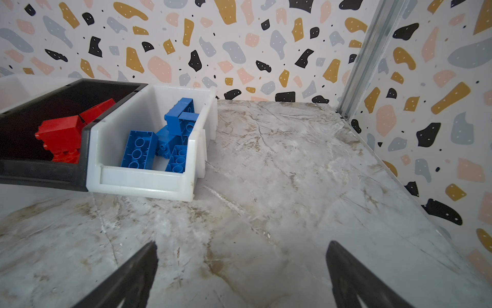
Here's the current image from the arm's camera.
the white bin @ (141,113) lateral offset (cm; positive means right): -15.3
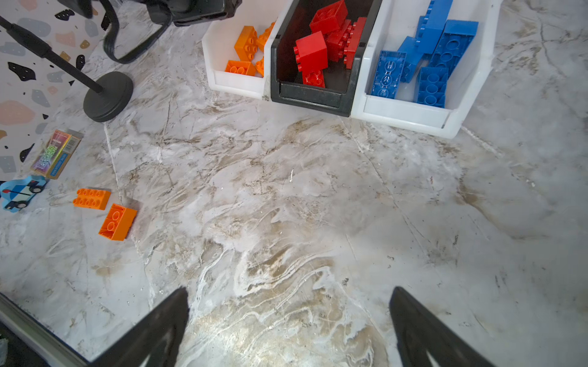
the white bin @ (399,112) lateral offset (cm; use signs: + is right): +13.5
